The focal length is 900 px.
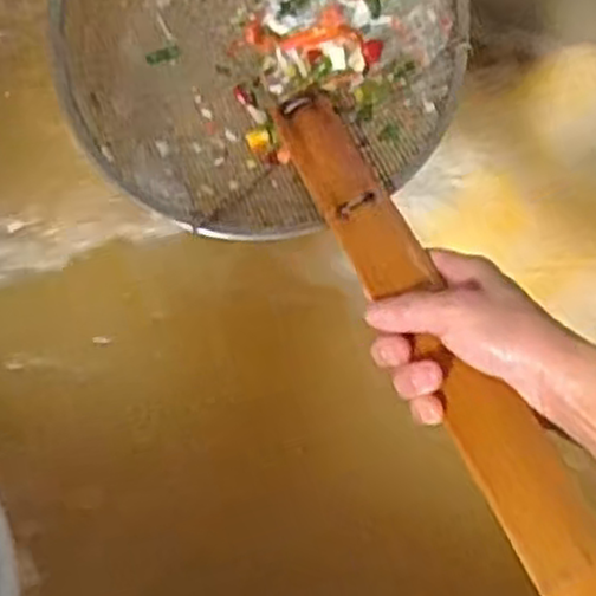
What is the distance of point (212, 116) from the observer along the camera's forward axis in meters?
0.59

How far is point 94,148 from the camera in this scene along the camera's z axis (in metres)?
0.55

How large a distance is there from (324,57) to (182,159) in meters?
0.12

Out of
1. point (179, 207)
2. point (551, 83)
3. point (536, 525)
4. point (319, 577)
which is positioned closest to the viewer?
point (536, 525)

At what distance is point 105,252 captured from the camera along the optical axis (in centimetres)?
69.5

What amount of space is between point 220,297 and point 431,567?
243 millimetres

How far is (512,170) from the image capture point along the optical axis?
70.9cm

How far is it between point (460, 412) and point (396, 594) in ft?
0.77

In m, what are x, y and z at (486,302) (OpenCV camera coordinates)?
(0.090, 0.002, 0.427)

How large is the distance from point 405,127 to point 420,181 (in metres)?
0.14

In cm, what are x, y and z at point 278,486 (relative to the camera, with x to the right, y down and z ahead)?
(-1.3, 13.4, 64.4)

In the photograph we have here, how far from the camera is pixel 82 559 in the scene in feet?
2.05

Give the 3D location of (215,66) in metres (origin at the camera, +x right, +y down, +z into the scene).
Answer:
(-0.054, -0.152, 0.602)

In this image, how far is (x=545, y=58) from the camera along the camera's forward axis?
0.73 metres

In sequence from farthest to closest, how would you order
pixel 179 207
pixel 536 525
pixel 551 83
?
1. pixel 551 83
2. pixel 179 207
3. pixel 536 525

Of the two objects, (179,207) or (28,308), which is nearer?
(179,207)

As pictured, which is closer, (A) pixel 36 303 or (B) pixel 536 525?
(B) pixel 536 525

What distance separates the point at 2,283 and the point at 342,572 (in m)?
0.33

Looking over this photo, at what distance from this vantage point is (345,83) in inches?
22.85

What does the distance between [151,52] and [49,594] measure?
0.36 metres

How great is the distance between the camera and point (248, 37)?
60.4cm

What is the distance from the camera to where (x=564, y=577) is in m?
0.37

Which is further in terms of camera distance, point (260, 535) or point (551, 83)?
point (551, 83)
